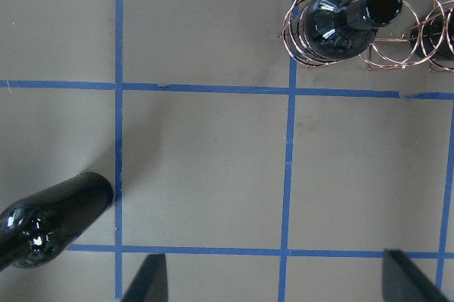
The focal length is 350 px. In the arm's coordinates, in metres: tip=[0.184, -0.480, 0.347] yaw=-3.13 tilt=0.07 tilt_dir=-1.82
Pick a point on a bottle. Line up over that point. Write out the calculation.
Bottle: pixel (41, 223)
Spot straight below the gripper: (250, 158)
Error right in the image ≈ -0.214 m
Error up in the image ≈ -0.042 m
Image right, in the arm's axes = (cos(yaw), sin(yaw)) = (cos(-3.13), sin(-3.13)) = (-1.000, -0.012)
Image up, in the arm's axes = (-sin(yaw), cos(yaw)) = (0.012, -1.000)
Move = error right * image right + error up * image up = -0.214 * (-1.000, -0.012) + (-0.042) * (0.012, -1.000) = (0.213, 0.045) m
Goal = tip + move = (0.184, -0.480) + (0.213, 0.045) = (0.397, -0.435) m
Length of the move = sqrt(0.213^2 + 0.045^2) = 0.218 m
Lined up to begin with (within 0.02 m)? 0.218 >= 0.02, so no
